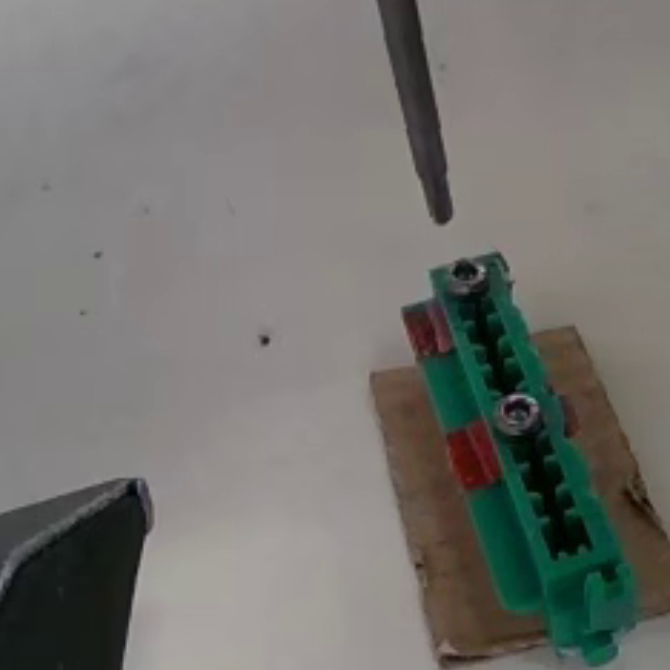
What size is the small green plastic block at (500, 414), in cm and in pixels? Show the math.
True size ≈ 4.8 cm
Endpoints: (445, 268), (595, 661)
Size in the image = sqrt((595 - 445)^2 + (661 - 268)^2) = 421 px
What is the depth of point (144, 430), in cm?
14.3
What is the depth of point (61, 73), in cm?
18.3
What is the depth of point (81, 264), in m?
0.159
